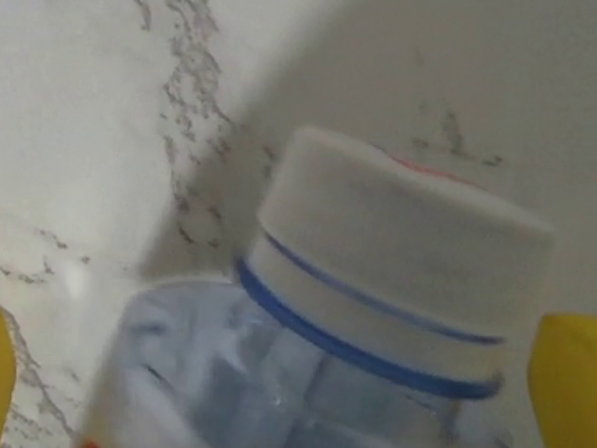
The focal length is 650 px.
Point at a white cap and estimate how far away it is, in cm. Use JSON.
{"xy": [388, 259], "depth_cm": 9.0}
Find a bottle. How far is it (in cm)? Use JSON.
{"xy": [296, 399], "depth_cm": 8.1}
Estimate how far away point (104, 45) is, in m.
0.10
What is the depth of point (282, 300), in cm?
8.9
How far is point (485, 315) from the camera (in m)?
0.10
